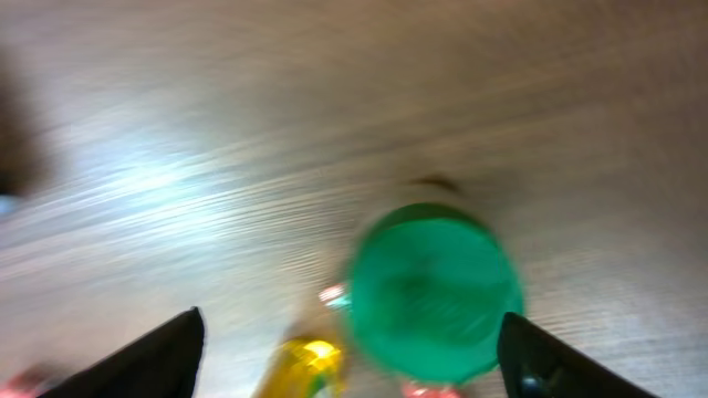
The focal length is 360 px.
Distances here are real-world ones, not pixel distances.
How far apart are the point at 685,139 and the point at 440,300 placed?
160mm

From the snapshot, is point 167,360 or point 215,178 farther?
point 215,178

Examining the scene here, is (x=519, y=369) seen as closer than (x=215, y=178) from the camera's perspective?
Yes

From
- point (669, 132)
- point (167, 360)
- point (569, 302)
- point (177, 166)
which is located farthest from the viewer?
point (177, 166)

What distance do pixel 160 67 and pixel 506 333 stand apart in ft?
0.756

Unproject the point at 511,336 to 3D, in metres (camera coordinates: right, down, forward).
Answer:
(0.039, 0.034, 0.087)

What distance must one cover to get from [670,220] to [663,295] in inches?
1.67

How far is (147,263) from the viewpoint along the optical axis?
0.805 feet

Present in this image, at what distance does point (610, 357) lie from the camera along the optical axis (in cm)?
20.6

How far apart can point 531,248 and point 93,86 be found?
0.286 m

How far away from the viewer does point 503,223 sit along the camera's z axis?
20.2 centimetres

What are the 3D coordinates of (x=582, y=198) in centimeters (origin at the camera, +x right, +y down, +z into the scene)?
(12.5, 0.0, 19.2)

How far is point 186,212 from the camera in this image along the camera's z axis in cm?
23.3

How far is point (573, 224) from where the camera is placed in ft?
0.641

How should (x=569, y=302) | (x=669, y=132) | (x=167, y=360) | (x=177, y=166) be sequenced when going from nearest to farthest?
(x=167, y=360)
(x=669, y=132)
(x=569, y=302)
(x=177, y=166)

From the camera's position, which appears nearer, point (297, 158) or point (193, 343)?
point (193, 343)

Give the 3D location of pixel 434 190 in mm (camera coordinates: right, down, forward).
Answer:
(48, -4, 204)

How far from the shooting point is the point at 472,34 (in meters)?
0.186

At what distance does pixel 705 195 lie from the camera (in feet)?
0.599

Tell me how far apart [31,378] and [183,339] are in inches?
12.38

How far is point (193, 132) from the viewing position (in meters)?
0.222

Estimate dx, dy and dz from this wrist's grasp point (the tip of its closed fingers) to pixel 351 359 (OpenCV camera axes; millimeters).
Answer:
(1, 71, 138)

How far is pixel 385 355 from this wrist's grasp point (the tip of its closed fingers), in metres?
0.049

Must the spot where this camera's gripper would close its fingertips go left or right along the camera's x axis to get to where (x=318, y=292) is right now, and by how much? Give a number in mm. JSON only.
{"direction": "left", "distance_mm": 20}

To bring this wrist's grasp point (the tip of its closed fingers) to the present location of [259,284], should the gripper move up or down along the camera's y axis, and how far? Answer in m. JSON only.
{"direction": "down", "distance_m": 0.022}

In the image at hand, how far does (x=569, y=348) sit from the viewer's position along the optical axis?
0.072 m

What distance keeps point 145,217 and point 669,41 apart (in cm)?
31.2
